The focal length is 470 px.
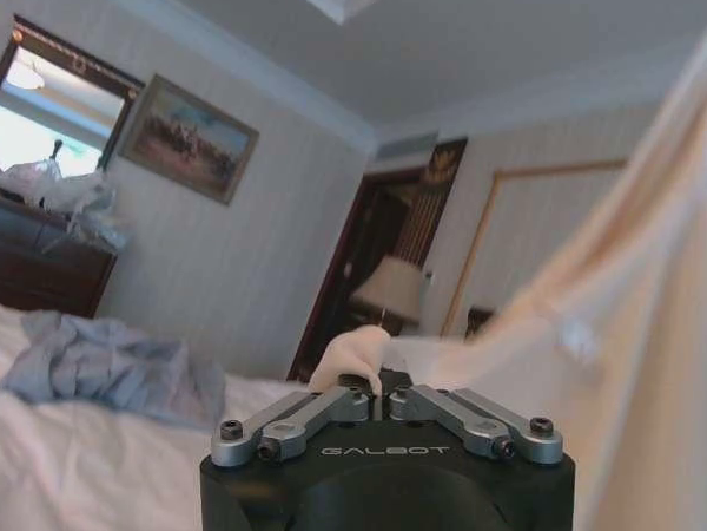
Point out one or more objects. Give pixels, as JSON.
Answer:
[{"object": "garment", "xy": [639, 302]}]

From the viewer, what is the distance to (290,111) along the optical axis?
11.940 ft

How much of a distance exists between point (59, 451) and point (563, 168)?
92.38 inches

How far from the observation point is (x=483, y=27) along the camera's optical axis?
2.350m

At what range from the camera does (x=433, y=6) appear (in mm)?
2334

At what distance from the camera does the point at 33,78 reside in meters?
2.747

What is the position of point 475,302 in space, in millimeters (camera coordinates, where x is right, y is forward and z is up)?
(644, 2454, -196)

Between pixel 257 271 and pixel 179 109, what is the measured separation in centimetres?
129.0

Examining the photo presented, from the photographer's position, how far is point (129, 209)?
3116mm

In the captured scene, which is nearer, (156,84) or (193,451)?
(193,451)

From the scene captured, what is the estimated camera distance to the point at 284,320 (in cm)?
375.3

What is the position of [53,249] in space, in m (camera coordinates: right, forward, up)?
(-1.645, 2.503, 0.088)

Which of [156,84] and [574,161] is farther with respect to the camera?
[156,84]

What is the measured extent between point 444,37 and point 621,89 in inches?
36.59

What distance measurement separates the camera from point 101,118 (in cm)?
295.2

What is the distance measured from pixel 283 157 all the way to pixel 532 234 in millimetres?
2069

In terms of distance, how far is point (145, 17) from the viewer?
306.7 centimetres

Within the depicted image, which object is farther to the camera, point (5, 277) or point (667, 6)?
point (5, 277)
